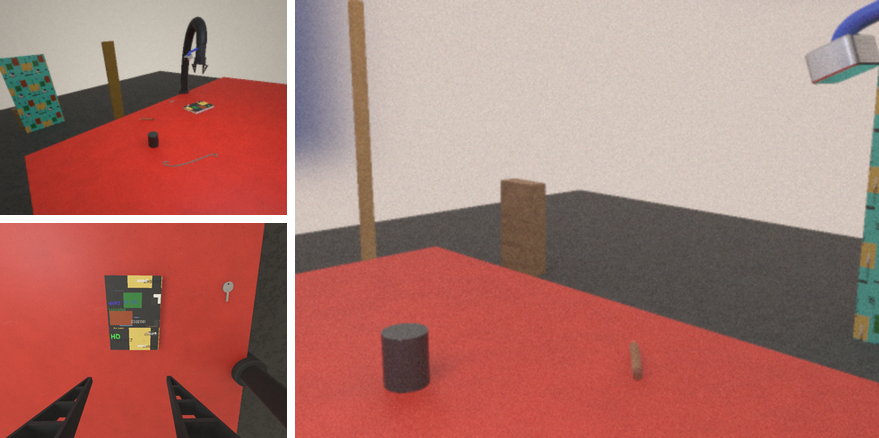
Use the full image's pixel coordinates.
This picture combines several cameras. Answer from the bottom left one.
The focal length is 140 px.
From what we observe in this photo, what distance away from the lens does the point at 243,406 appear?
1653 mm

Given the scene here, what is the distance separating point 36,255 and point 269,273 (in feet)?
4.914

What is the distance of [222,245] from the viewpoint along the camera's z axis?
29.9 cm

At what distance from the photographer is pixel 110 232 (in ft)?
0.939

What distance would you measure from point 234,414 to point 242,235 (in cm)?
52.0

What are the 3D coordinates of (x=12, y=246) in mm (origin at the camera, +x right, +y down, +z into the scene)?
(-264, -170, 291)

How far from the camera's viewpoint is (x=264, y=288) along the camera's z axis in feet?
3.840

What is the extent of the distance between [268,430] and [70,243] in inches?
106.82

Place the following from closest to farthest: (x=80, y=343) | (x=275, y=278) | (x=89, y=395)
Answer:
(x=80, y=343) < (x=89, y=395) < (x=275, y=278)

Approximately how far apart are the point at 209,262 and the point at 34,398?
0.608 m

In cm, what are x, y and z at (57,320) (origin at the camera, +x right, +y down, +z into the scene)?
(-20.9, -2.5, 35.0)

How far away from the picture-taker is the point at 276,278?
1.142 metres

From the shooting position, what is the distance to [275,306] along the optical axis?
122.8 centimetres

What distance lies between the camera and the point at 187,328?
1.197 ft

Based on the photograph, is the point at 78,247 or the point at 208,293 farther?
the point at 208,293

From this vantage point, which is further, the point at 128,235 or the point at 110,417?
the point at 110,417

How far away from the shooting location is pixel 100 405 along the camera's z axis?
1.494 ft
